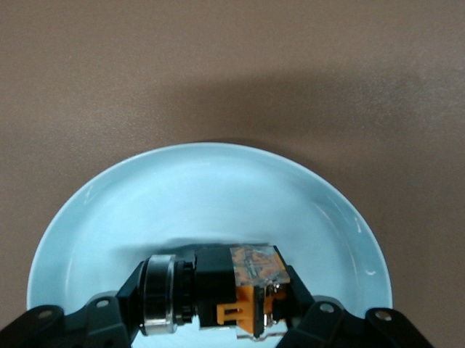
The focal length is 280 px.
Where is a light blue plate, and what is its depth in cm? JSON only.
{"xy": [179, 195], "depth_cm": 13.9}
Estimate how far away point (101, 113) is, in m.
0.142
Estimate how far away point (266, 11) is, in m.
0.133
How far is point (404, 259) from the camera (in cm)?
16.0
